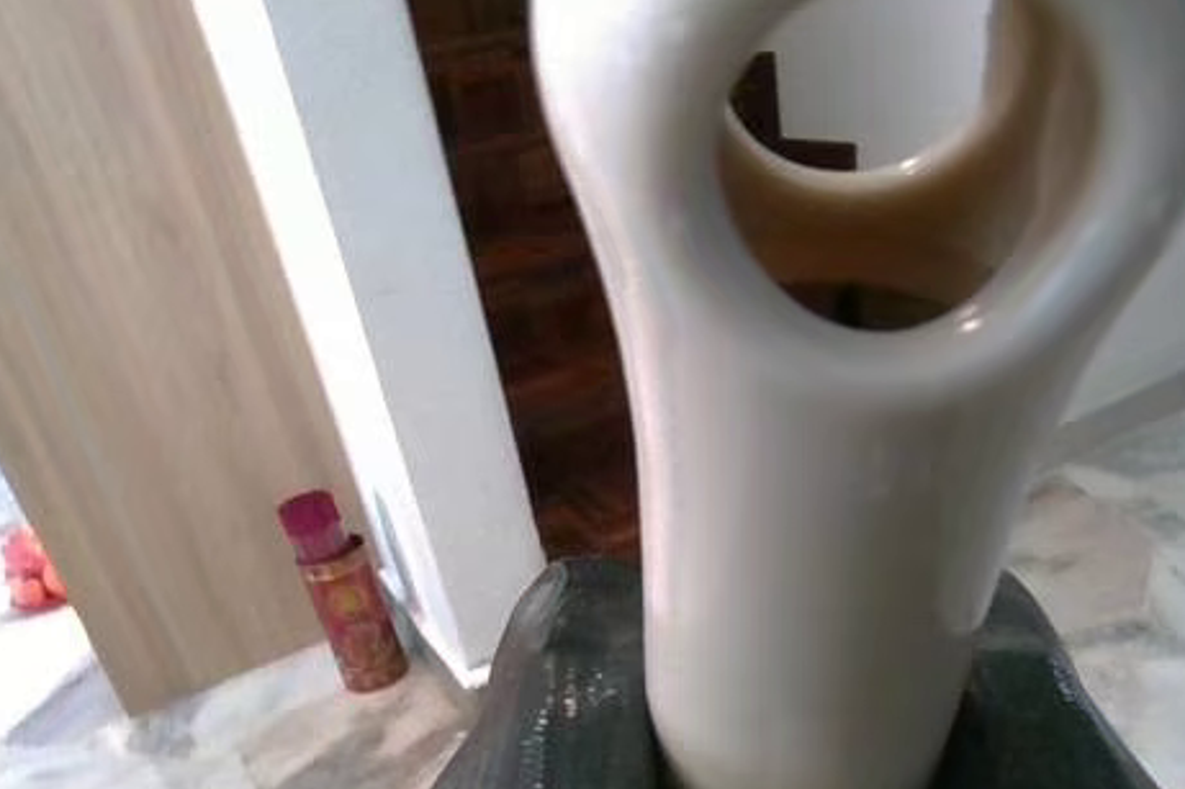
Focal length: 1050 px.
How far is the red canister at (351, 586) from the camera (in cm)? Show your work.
Real span ~ 9.6 cm
Endpoints: (311, 603), (375, 577)
Span in pixels = sqrt((375 - 311)**2 + (603 - 577)**2) = 69 px
Depth = focal length * real span / span in pixels = 1050 * 9.6 / 69 = 146.1 cm
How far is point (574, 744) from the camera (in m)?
0.067
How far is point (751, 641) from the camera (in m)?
0.060
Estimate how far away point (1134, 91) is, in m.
0.062
